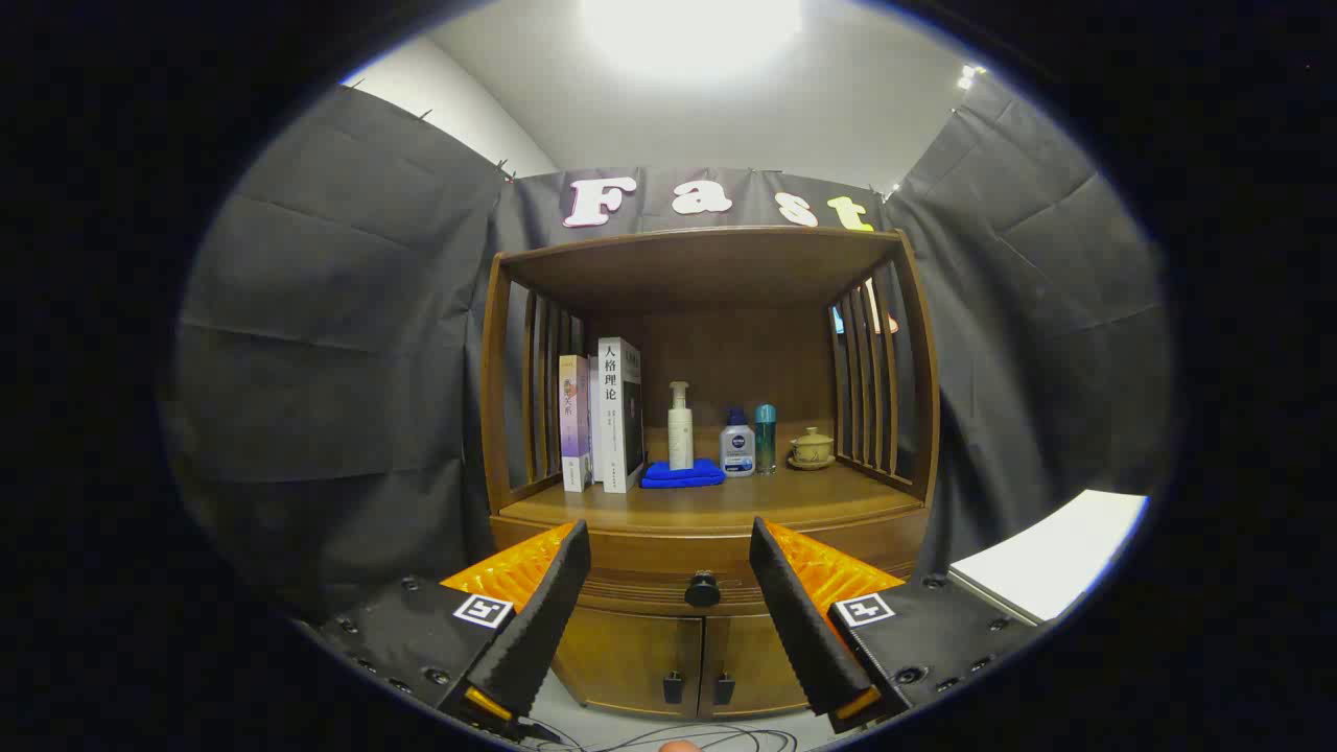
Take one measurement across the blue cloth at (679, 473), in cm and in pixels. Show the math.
True size ≈ 12.3 cm
Opposite edges: (643, 477), (721, 470)
Apparent size = √((721 - 643)² + (477 - 470)²) = 78 px
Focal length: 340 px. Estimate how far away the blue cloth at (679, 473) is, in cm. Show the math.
Distance = focal length · true size / apparent size = 340 · 12.3 / 78 = 53.6 cm
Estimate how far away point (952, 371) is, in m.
0.872
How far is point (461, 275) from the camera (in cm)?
89.5
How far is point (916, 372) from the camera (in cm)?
34.6
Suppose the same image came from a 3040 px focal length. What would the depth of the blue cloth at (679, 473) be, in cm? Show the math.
Distance = focal length · true size / apparent size = 3040 · 12.3 / 78 = 479.4 cm
